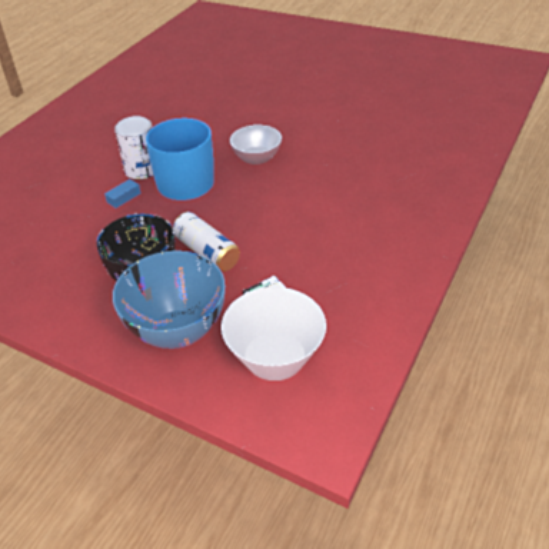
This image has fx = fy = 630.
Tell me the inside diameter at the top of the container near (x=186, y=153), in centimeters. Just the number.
12.0

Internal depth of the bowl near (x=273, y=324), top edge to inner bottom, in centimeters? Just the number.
7.0

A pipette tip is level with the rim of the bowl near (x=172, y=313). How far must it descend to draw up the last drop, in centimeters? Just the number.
9.0

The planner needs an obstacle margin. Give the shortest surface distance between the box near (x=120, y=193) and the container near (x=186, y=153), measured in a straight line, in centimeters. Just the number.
3.3

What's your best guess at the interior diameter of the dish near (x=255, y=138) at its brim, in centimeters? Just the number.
10.3

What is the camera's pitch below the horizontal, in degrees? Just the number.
44

